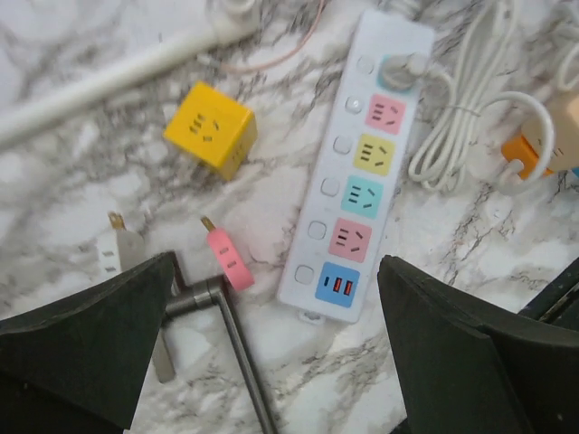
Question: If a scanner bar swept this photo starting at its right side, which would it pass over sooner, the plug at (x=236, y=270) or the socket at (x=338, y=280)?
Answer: The socket.

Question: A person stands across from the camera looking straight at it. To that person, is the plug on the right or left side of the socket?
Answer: Right.

